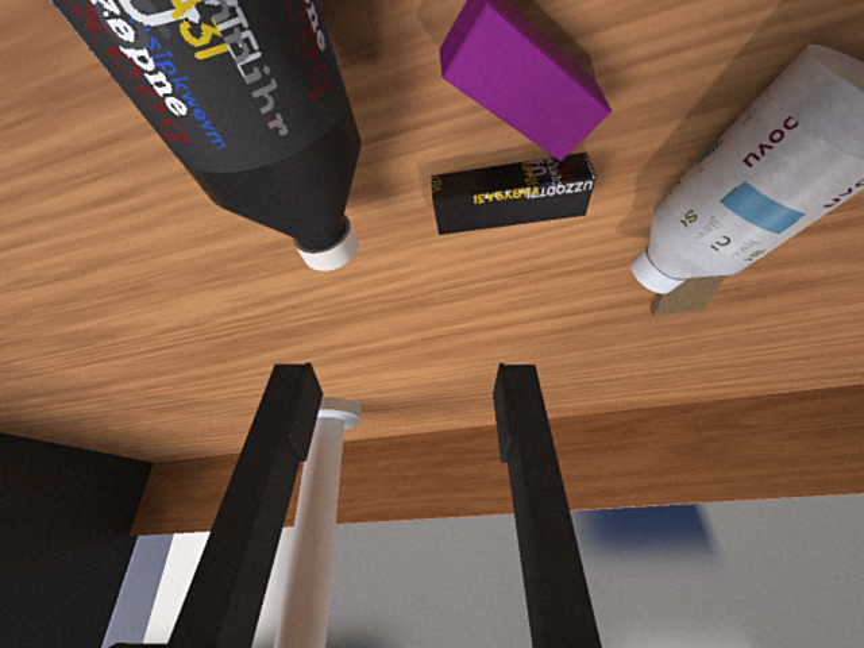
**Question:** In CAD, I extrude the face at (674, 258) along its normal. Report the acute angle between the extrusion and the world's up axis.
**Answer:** ~57°.

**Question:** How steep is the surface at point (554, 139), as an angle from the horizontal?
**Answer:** ~0°.

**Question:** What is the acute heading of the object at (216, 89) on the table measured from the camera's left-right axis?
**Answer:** ~83°.

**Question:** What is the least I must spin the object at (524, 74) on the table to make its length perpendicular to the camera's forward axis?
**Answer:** ~33°.

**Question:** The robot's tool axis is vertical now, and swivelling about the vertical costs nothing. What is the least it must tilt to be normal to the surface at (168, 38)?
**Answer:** ~6°.

